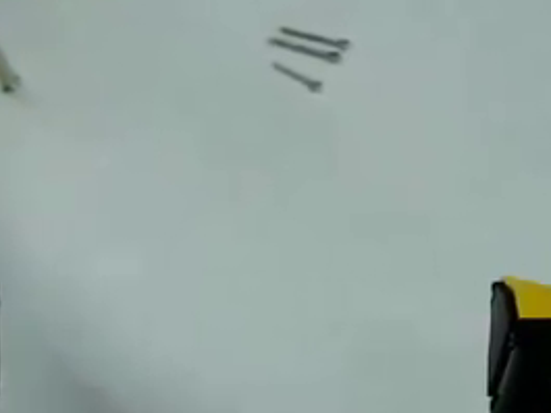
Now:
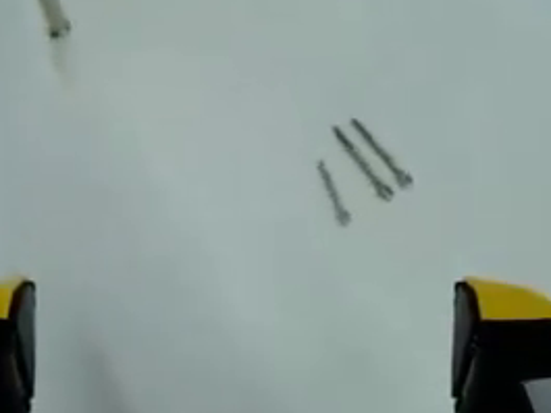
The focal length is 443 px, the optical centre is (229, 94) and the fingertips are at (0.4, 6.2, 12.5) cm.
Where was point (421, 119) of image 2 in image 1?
[331, 8]
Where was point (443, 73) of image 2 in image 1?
out of view
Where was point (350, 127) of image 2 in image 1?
[281, 33]
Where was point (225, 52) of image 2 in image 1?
[156, 37]
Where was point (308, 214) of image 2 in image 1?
[283, 96]
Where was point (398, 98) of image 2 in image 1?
[308, 2]
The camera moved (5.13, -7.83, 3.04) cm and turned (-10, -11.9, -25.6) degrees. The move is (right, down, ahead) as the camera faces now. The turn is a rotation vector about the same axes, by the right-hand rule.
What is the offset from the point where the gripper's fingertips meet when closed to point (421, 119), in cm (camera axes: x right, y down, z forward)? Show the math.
Match in image 1: (331, 8)
Lens distortion: large, but it has little effect on this depth
With the camera's turn undone = (331, 8) rotated by (10, 11.9, 25.6) degrees = (488, -2)
Parallax in y = -2 − 119 = -121 px
Pixels from centre = -2 − 94 = -96 px
Depth = (focal length × move down − pixels from centre × move ahead) ÷ parallax = (443 × (-7.83) − (-96) × 3.04) ÷ (-121) = (-3468.69 − (-291.84)) ÷ (-121) = -3176.85 ÷ (-121) = 26.3 cm
Right of the camera ≈ 12.2 cm
Down from the camera ≈ 1.6 cm
From the fingertips = (right, down, depth) − fingertips = (12.2, 1.6, 26.3) − (0.4, 6.2, 12.5) = (11.8, -4.6, 13.8) cm
Between the fingers? no
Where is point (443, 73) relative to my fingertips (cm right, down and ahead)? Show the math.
Match in image 1: out of view, so can't triangulate
Estimated depth ≈ 28.0 cm
Right of the camera ≈ 14.8 cm
Down from the camera ≈ -1.4 cm
From the fingertips = (right, down, depth) − fingertips = (14.8, -1.4, 28.0) − (0.4, 6.2, 12.5) = (14.4, -7.6, 15.5) cm
Between the fingers? no
